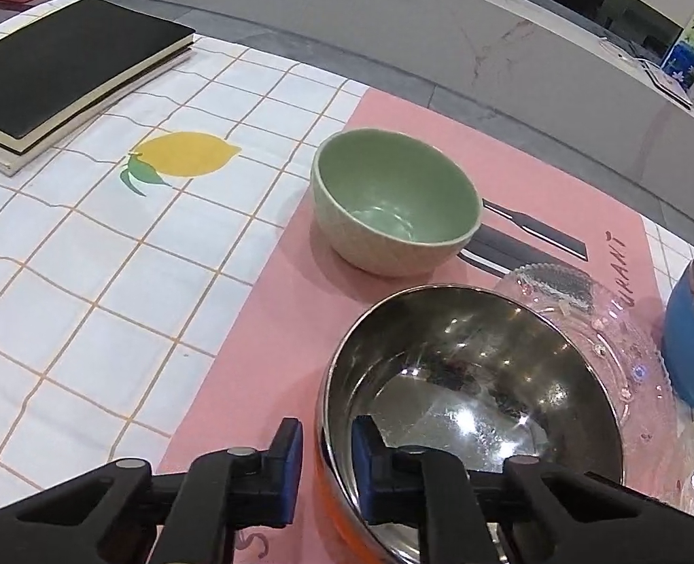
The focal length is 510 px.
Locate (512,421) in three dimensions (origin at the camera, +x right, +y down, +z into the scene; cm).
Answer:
(7.0, 5.8, 20.0)

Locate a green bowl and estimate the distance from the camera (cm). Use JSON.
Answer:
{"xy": [396, 194], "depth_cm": 30.6}

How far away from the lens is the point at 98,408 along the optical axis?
0.661ft

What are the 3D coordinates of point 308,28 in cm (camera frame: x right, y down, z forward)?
(-10.5, -73.6, 133.7)

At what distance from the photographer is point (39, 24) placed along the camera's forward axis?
1.138ft

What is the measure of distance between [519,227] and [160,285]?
25.3 cm

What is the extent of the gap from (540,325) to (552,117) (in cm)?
132.4

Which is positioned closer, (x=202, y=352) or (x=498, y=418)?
(x=498, y=418)

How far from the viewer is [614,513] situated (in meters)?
0.073

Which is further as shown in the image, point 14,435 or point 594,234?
point 594,234

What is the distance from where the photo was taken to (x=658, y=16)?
48.21 inches

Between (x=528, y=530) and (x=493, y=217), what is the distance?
1.008ft

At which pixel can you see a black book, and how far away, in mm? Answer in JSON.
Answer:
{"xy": [53, 65], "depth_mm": 316}

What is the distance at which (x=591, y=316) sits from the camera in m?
0.318

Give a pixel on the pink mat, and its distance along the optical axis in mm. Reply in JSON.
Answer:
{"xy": [243, 330], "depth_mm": 247}

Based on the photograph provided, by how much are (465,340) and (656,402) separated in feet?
0.613

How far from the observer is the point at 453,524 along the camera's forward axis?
72 mm

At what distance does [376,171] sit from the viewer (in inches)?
11.81

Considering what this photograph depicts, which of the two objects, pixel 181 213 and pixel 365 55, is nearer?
pixel 181 213

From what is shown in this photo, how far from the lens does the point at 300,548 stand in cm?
18.7
